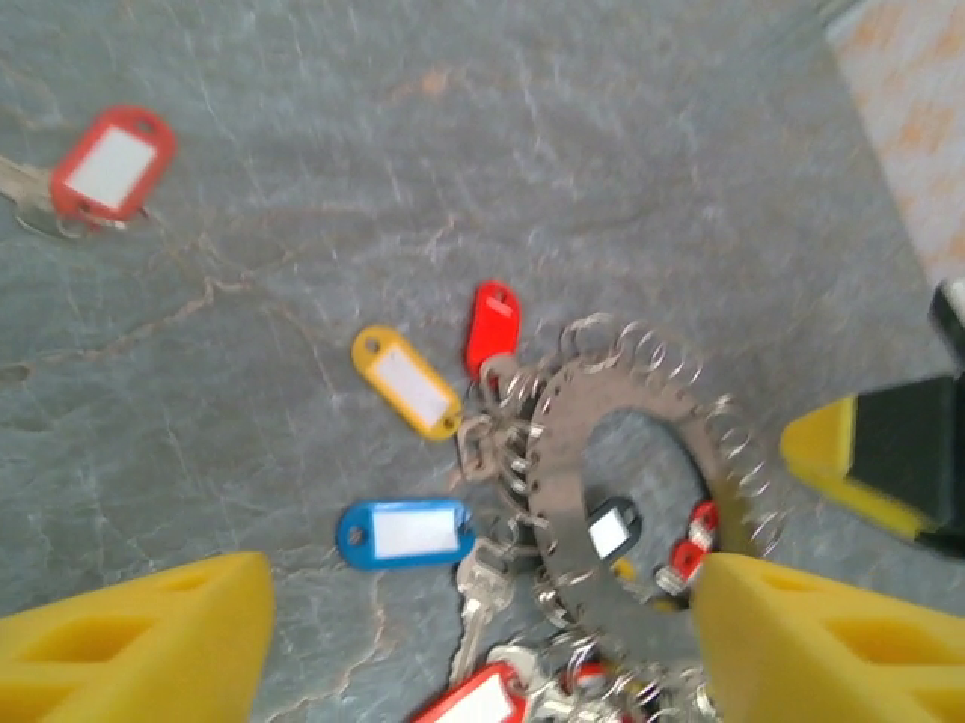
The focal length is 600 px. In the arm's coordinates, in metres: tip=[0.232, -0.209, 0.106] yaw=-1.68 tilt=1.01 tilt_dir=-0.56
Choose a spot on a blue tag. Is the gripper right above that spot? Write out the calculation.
Blue tag: pixel (389, 533)
Spot straight below the gripper: (288, 600)
Offset right in the image: about 0.029 m
Offset up in the image: about 0.020 m
Image right, in the arm's axes = (cos(yaw), sin(yaw)) = (cos(-1.68), sin(-1.68)) = (-0.109, -0.994)
Image up, in the arm's axes = (-sin(yaw), cos(yaw)) = (0.994, -0.109)
Move = offset right * image right + offset up * image up = 0.029 * (-0.109, -0.994) + 0.020 * (0.994, -0.109) = (0.017, -0.031) m
New position = tip + move = (0.232, -0.209) + (0.017, -0.031) = (0.249, -0.240) m
Length of the move = sqrt(0.017^2 + (-0.031)^2) = 0.035 m
Lined up (within 0.02 m)? 0.035 >= 0.02, so no
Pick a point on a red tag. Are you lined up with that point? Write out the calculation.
Red tag: pixel (484, 699)
Spot straight below the gripper: (288, 600)
Offset right in the image: about 0.065 m
Offset up in the image: about -0.029 m
Image right, in the arm's axes = (cos(yaw), sin(yaw)) = (cos(-1.68), sin(-1.68)) = (-0.109, -0.994)
Image up, in the arm's axes = (-sin(yaw), cos(yaw)) = (0.994, -0.109)
Move = offset right * image right + offset up * image up = 0.065 * (-0.109, -0.994) + (-0.029) * (0.994, -0.109) = (-0.036, -0.061) m
New position = tip + move = (0.232, -0.209) + (-0.036, -0.061) = (0.196, -0.270) m
Length of the move = sqrt((-0.036)^2 + (-0.061)^2) = 0.071 m
Lined up (within 0.02 m)? 0.071 >= 0.02, so no
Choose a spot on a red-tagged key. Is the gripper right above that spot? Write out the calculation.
Red-tagged key: pixel (106, 179)
Spot straight below the gripper: (288, 600)
Offset right in the image: about -0.072 m
Offset up in the image: about 0.115 m
Image right, in the arm's axes = (cos(yaw), sin(yaw)) = (cos(-1.68), sin(-1.68)) = (-0.109, -0.994)
Image up, in the arm's axes = (-sin(yaw), cos(yaw)) = (0.994, -0.109)
Move = offset right * image right + offset up * image up = -0.072 * (-0.109, -0.994) + 0.115 * (0.994, -0.109) = (0.122, 0.059) m
New position = tip + move = (0.232, -0.209) + (0.122, 0.059) = (0.354, -0.150) m
Length of the move = sqrt(0.122^2 + 0.059^2) = 0.136 m
Lined up (within 0.02 m)? 0.136 >= 0.02, so no
